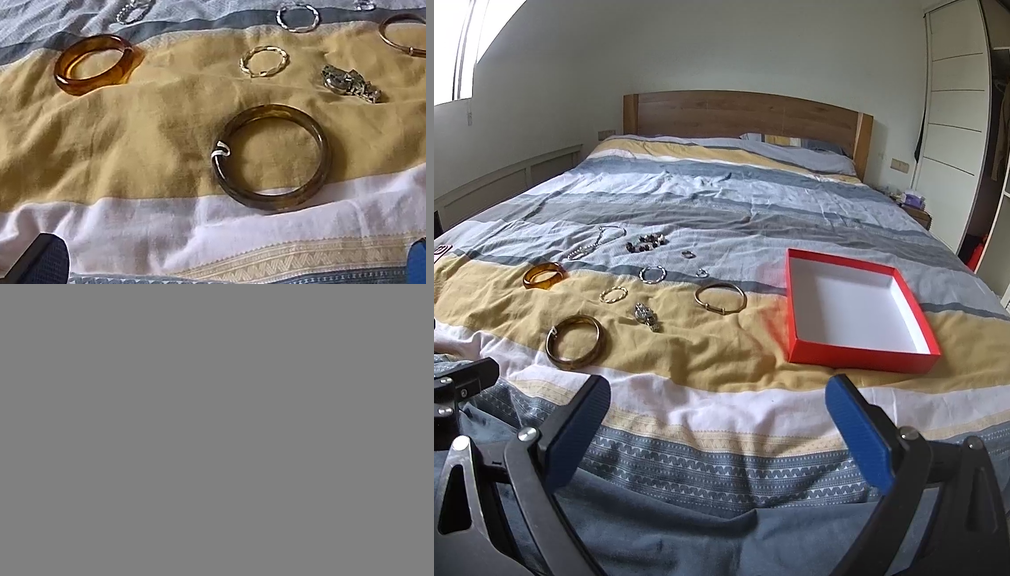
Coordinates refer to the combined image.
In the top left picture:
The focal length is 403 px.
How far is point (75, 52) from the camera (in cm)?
36.1
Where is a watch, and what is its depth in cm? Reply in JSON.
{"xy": [349, 82], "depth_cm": 30.6}
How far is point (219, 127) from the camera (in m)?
0.275
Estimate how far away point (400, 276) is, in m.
0.197
